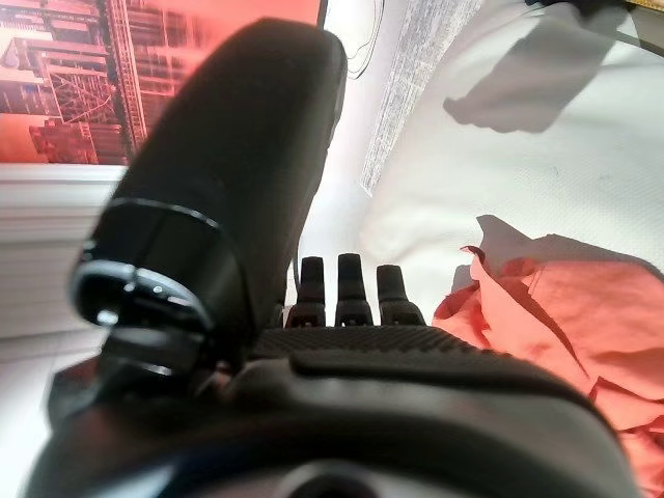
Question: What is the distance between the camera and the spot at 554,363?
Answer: ~248 millimeters

